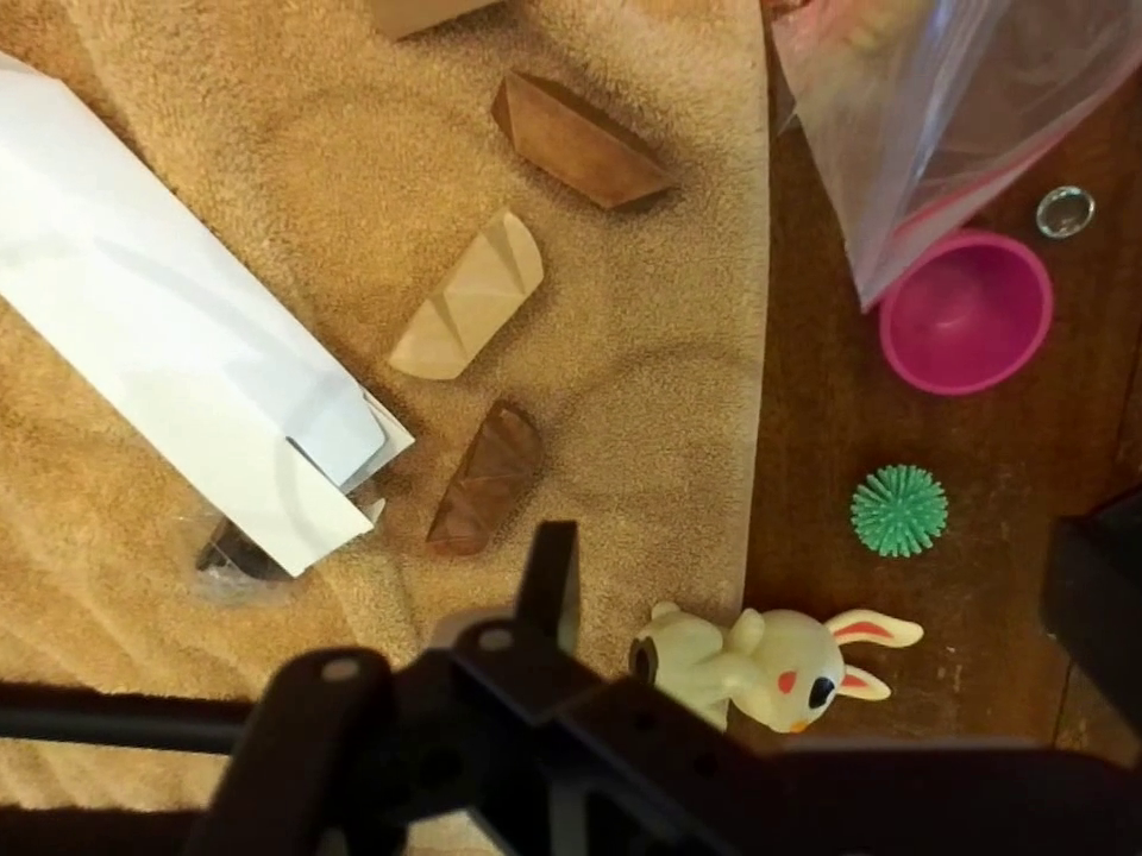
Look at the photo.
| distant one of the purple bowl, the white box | The purple bowl |
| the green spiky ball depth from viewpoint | 355mm |
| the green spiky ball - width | 40mm |
